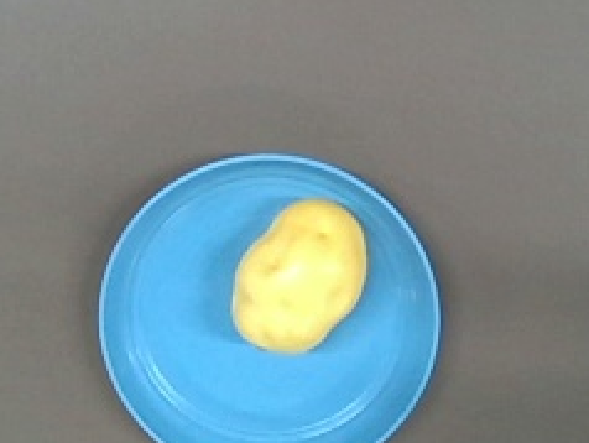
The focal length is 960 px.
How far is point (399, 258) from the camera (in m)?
0.56
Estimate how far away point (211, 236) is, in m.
0.56
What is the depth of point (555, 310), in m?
0.57
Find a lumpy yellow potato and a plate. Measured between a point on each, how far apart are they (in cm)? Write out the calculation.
Lumpy yellow potato: at (303, 273), depth ≈ 52.4 cm
Plate: at (248, 414), depth ≈ 58.1 cm
Gap in the image plane ≈ 9.5 cm
Depth gap = 58.1 - 52.4 = 5.7 cm
Straight-line distance = √(gap in the image plane² + depth gap²) = √(9.5² + 5.7²) = 11.1 cm
